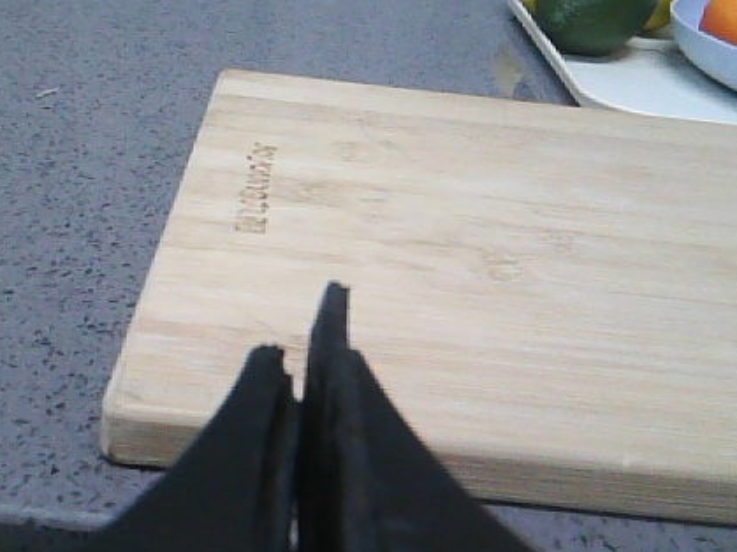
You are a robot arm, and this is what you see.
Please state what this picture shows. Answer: The picture shows a light wooden board on a speckled grey surface, with dark gripper fingers in the foreground and part of a white tray holding produce-like items at the upper right.
How distant is the wooden cutting board at 542,273 from the point at 614,401? In centimeters, please. A rough figure will do. Return JSON. Answer: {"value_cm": 6}
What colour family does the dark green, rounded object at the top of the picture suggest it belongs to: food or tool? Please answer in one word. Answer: Food
What is the distance between the camera and the point at 546,364? In centimeters, please. A rough figure will do. Return JSON. Answer: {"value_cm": 23}
Is the point at 625,178 less than 60 cm away from where the picture was taken? Return JSON. Answer: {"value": true}
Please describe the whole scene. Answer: A pale wooden board with small markings near its left end lies on a grey, dark-flecked surface. At the upper right, a white tray holds a dark green rounded item, something yellow and part of a pale bowl containing an orange item. The dark, blurred fingers of a gripper extend into view from the bottom.
